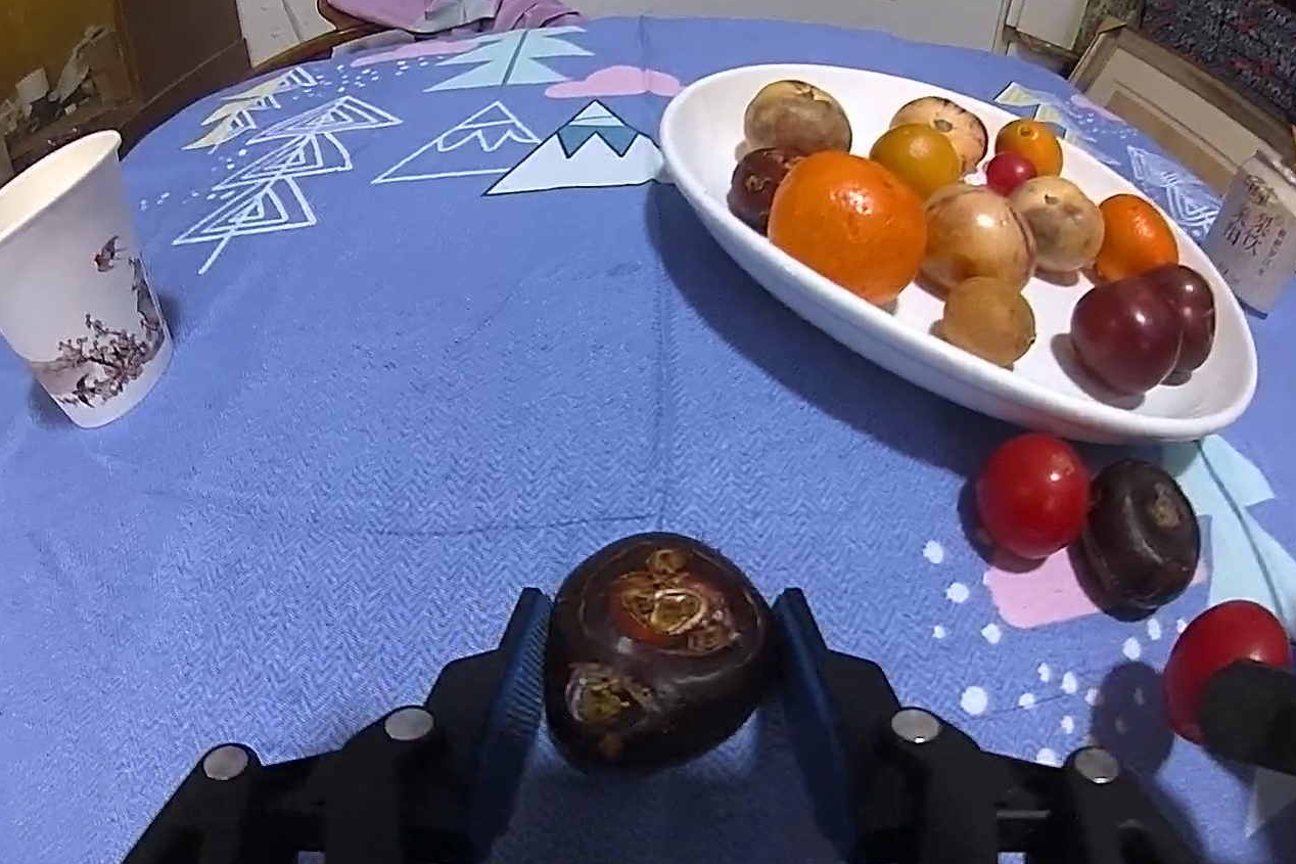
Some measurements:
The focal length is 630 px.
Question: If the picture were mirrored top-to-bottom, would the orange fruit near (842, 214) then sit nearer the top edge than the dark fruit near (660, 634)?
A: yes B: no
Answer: B

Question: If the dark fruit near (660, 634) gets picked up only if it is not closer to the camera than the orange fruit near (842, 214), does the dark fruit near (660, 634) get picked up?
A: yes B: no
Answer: B

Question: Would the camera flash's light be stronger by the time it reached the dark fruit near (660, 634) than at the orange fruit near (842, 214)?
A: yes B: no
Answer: A

